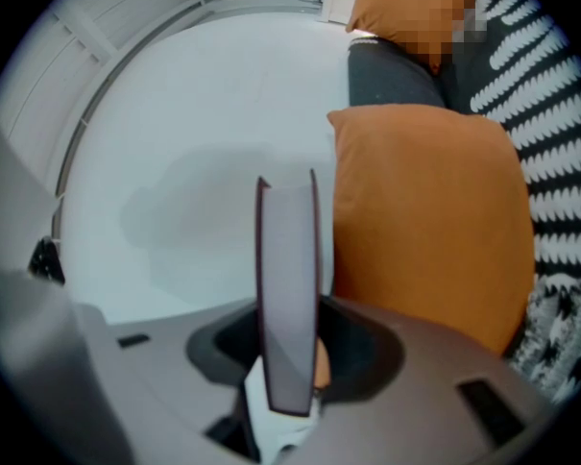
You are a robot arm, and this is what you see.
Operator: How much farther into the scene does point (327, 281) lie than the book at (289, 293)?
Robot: 27.3 cm
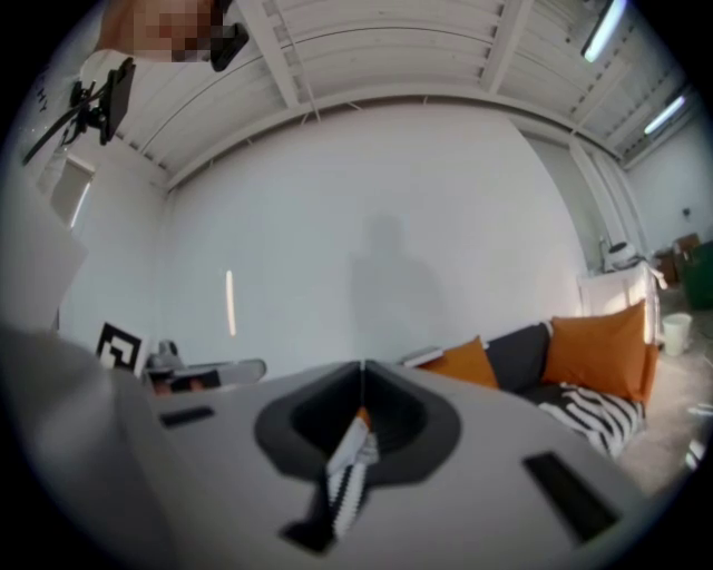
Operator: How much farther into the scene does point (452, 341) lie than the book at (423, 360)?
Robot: 21.9 cm
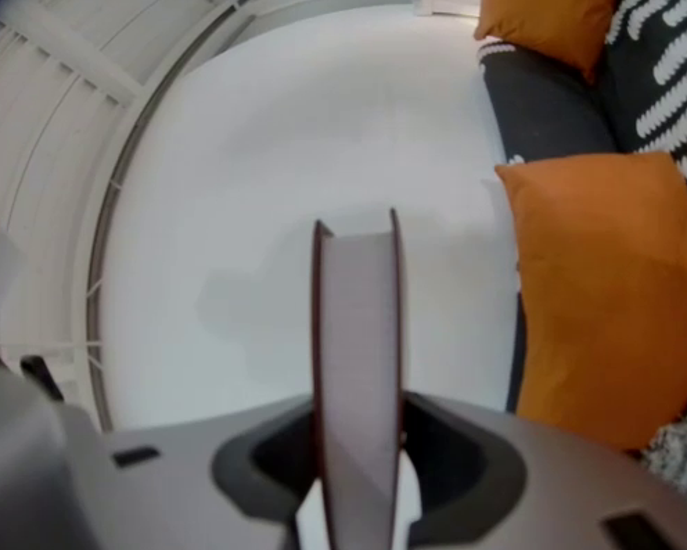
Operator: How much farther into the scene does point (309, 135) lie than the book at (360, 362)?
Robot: 51.6 cm
